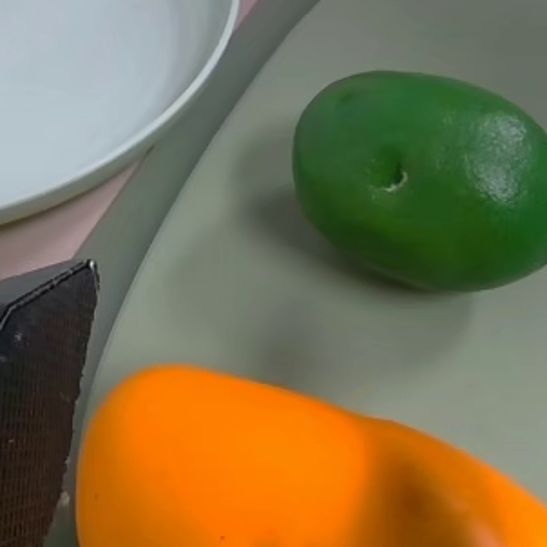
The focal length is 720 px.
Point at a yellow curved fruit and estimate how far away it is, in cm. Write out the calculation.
Location: (254, 517)
Edges: (76, 508), (546, 508)
Apparent span = 546 − 76 = 470 px
Real span ≈ 7.3 cm
Distance = focal length × real span ÷ apparent span = 720 × 7.3 ÷ 470 = 11.2 cm
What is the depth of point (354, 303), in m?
0.183
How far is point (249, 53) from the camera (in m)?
0.240
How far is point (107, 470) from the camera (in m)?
0.112
